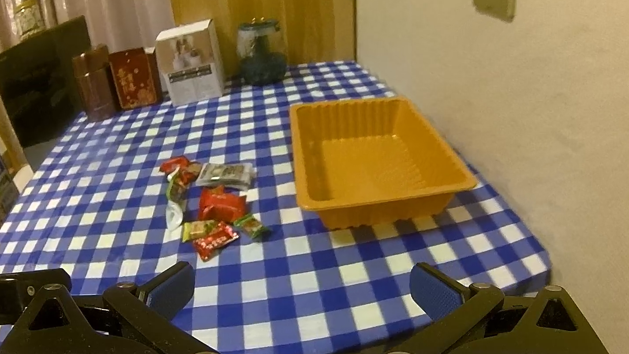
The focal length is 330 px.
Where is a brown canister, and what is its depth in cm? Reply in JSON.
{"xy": [91, 66], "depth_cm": 69.5}
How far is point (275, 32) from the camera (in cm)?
75.7
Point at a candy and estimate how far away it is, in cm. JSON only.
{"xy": [223, 234], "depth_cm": 40.9}
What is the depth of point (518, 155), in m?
0.373
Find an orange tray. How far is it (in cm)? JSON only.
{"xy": [370, 162], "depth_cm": 52.2}
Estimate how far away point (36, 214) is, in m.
0.472
